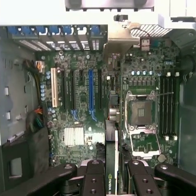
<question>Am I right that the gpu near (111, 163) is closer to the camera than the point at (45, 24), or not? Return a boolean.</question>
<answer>true</answer>
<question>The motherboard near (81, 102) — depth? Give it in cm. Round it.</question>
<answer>Measured from the camera, the motherboard near (81, 102) is 37cm away.</answer>
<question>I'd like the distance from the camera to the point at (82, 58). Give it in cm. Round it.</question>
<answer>From where the picture was taken, the point at (82, 58) is about 37cm away.</answer>
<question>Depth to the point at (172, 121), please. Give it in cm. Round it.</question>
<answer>The point at (172, 121) appears at a camera distance of 37cm.</answer>
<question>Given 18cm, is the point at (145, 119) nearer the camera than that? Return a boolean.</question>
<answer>false</answer>
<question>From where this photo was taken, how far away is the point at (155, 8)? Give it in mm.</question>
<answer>Relative to the camera, the point at (155, 8) sits at a depth of 374mm.</answer>
